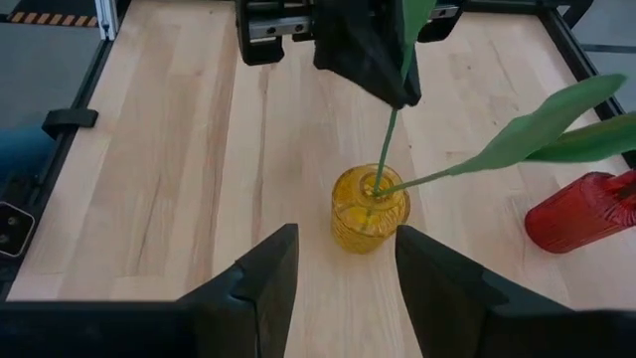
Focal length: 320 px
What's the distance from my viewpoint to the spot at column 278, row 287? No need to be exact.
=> 7cm.
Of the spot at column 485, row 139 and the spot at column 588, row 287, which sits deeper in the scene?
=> The spot at column 485, row 139.
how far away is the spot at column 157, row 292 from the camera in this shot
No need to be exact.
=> 31cm.
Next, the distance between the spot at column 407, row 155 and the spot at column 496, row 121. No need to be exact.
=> 15cm.
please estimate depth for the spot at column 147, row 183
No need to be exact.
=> 37cm.
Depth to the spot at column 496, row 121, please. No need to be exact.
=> 45cm.
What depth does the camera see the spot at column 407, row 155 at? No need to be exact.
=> 41cm.
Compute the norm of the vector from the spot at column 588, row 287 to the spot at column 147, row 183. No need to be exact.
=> 50cm.
